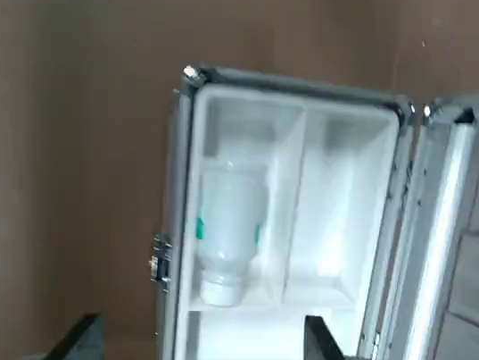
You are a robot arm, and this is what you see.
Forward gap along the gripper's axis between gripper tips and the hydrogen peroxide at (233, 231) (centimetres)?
6.9 cm

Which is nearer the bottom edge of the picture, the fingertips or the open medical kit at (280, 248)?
the fingertips

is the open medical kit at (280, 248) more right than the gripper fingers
yes

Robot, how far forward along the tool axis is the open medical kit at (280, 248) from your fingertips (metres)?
0.104 m

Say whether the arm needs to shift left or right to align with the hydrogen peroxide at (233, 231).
right

